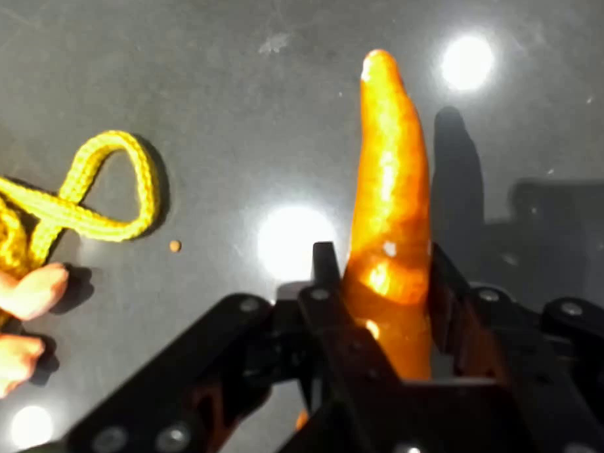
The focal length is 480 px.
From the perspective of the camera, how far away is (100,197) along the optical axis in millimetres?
280

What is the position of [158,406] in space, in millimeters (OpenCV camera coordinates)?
(-26, 32, 86)

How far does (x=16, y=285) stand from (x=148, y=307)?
69mm

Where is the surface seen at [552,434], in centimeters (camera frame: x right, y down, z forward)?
(3.8, 3.1, 7.3)

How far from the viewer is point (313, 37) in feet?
0.839

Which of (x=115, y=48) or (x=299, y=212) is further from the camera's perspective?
(x=115, y=48)

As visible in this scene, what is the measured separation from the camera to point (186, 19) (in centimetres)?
27.5

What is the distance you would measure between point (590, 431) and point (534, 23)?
21.0cm

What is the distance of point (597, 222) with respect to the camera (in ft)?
0.716

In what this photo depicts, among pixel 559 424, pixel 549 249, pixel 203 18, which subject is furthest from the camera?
pixel 203 18

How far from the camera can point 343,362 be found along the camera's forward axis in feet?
0.305

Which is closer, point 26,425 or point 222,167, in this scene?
point 222,167

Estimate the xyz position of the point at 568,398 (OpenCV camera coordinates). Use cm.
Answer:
(4.5, 2.9, 8.3)

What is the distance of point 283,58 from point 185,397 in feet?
0.690

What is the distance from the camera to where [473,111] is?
0.234 metres

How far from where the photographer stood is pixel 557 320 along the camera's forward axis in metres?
0.119

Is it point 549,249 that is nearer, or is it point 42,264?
point 549,249

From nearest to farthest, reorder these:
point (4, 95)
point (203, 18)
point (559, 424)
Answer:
point (559, 424) → point (203, 18) → point (4, 95)

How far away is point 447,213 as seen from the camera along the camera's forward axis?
0.769 feet

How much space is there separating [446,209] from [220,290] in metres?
0.125

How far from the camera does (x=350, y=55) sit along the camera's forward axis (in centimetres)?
25.0

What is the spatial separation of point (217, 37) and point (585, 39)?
0.605 ft

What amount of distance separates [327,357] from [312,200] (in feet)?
0.531
